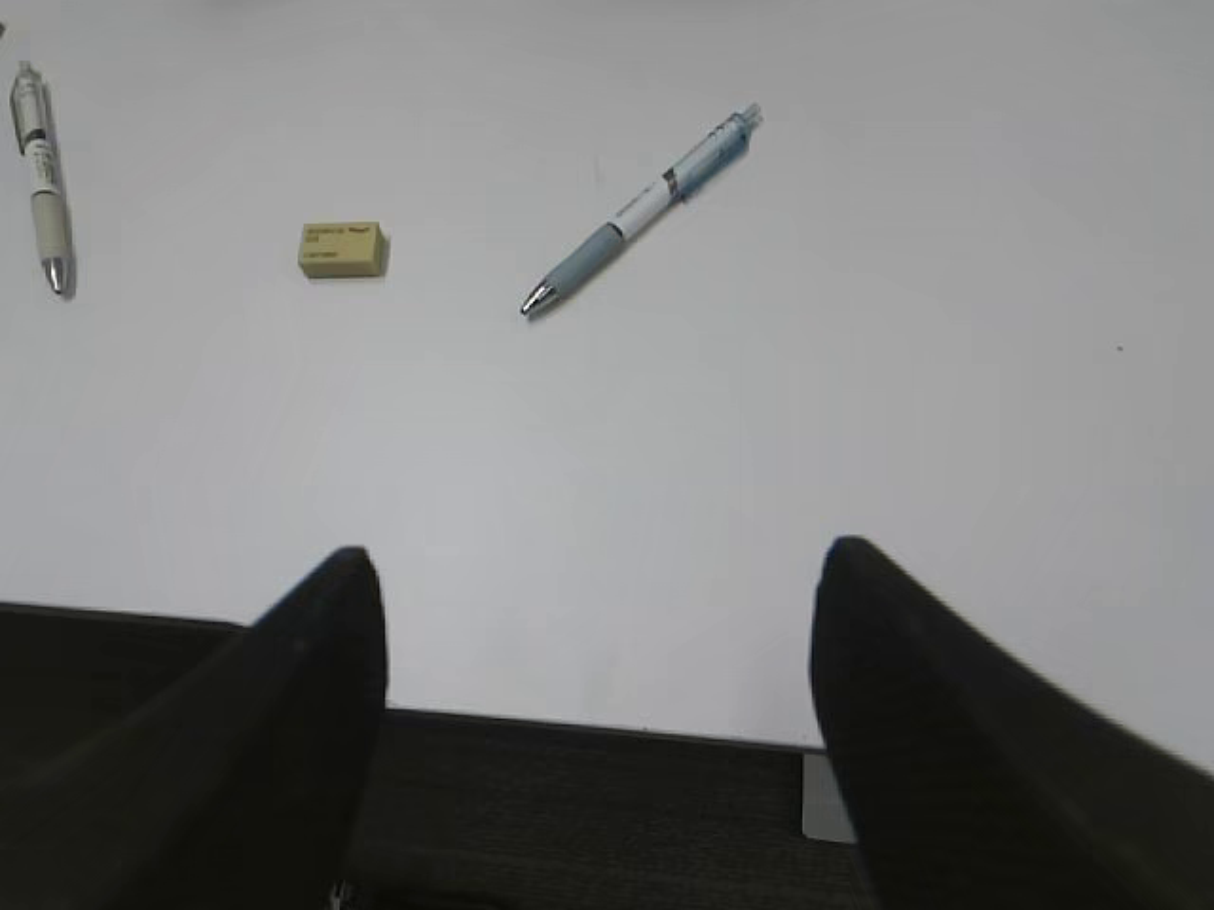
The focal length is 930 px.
How much is the width of the eraser at (334, 251) (mm)?
22 mm
